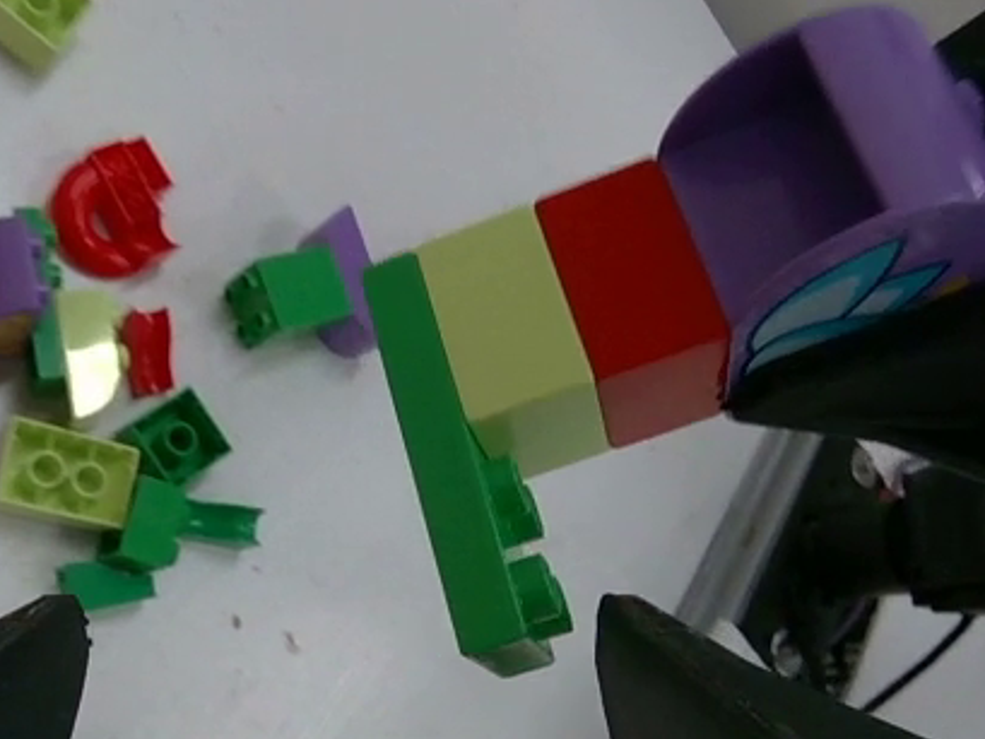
Which side of the fingers is the red plastic brick at <644, 306> on, and how far over, in centimetres? No need to be exact. Tell me briefly.
From here, 4 centimeters right.
The lime brick at <494, 287> — how far ahead of the fingertips along the approach axis, in centimetres? No need to be exact. Tell me briefly.
Something like 3 centimeters.
does the gripper's pointing line pass within 1.9 centimeters of the lime brick at <494, 287>
no
Would the gripper still be short of the lime-green plastic brick at <61, 475> after advancing 30 centimeters in the direction it points?
no
